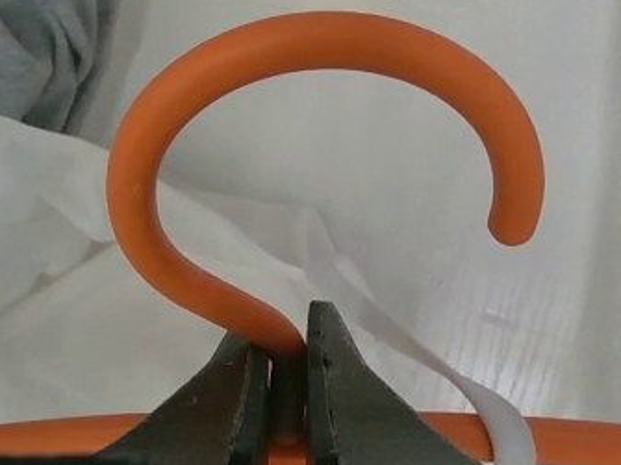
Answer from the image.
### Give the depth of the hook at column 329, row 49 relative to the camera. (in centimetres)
8.4

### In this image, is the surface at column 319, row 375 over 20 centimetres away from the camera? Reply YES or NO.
NO

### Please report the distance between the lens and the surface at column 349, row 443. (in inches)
3.2

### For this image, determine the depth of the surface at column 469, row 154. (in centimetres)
32.2

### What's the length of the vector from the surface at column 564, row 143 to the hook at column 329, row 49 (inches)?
10.4

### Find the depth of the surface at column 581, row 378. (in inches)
12.4

